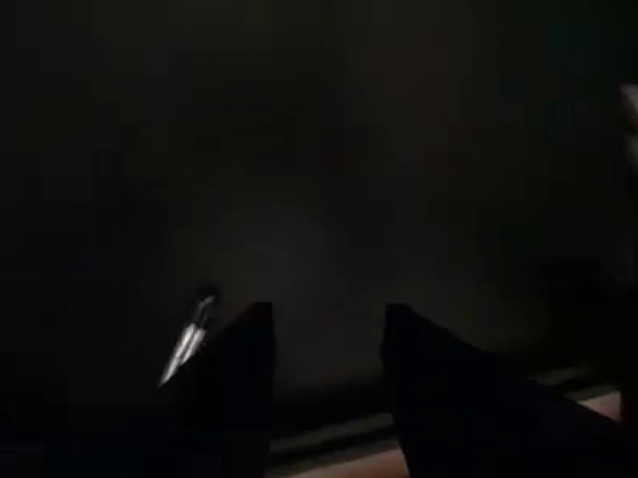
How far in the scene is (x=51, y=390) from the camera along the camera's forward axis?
0.198 metres

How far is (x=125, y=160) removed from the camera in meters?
0.179

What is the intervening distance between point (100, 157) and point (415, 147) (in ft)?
0.385

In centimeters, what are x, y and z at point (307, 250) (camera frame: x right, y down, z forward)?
(-0.5, 0.5, 20.4)

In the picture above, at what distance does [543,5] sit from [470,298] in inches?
4.62

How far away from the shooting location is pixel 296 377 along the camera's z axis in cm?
21.8

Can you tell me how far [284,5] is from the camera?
176 mm

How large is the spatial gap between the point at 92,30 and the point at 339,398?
0.174 metres

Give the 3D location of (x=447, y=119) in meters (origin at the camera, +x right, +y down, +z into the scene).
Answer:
(0.048, -0.046, 0.201)

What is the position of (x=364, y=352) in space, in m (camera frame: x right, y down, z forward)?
(0.019, 0.048, 0.222)

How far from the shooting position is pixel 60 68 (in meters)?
0.166

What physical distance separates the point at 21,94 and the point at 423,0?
0.474 feet

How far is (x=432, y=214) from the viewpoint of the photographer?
211mm

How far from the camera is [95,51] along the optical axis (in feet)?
0.548

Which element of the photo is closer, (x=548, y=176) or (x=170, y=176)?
(x=170, y=176)

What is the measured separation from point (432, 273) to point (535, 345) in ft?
0.212

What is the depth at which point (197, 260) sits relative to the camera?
19.5 centimetres

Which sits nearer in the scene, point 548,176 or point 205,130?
point 205,130

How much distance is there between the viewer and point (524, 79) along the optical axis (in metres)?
0.203

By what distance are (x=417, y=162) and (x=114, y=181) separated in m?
0.114
